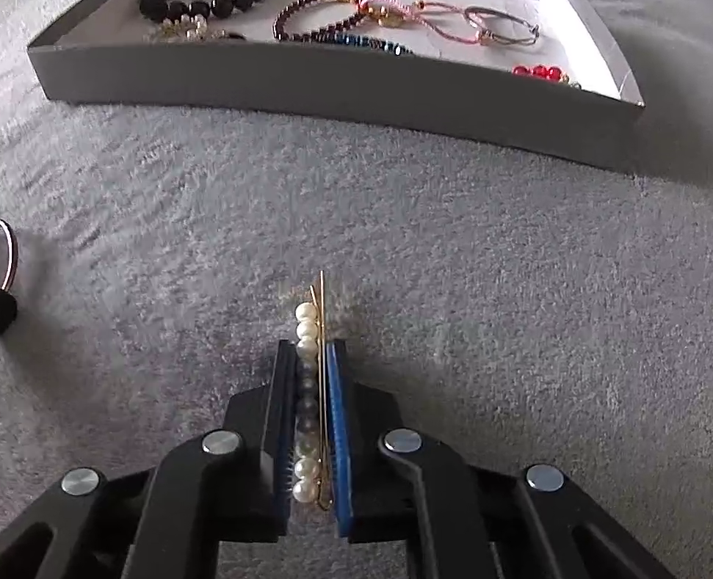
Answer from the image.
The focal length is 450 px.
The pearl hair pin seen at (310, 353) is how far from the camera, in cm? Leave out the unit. 12.6
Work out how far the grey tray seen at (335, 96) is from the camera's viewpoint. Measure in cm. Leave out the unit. 17.1
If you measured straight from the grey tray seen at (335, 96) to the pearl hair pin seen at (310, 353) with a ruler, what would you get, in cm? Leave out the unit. 10.6
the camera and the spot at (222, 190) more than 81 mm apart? Yes
